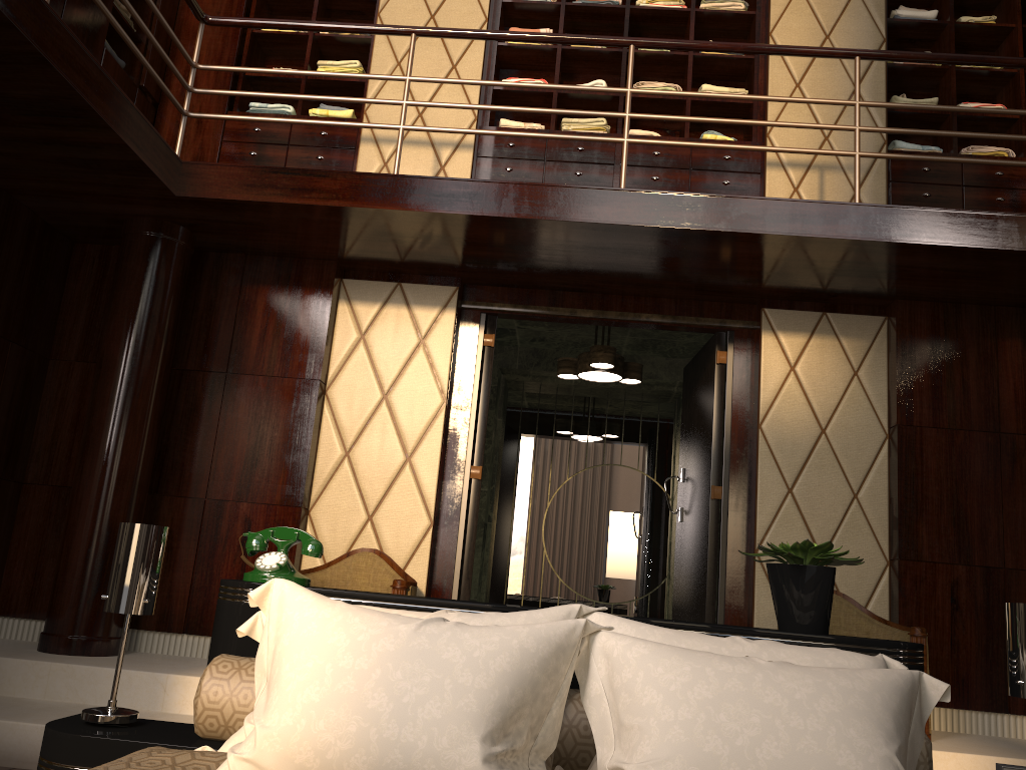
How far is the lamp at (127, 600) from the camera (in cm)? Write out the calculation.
Edges: (141, 523), (108, 724)
True size: about 41.7 cm
Apparent size = sqrt((141 - 108)^2 + (724 - 523)^2) = 204 px
Focal length: about 890 px
Distance = focal length * true size / apparent size = 890 * 41.7 / 204 = 181.9 cm
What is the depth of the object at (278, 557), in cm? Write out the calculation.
Edges: (242, 549), (323, 549)
True size: about 19.0 cm
Apparent size = 323 - 242 = 81 px
Distance = focal length * true size / apparent size = 890 * 19.0 / 81 = 208.8 cm
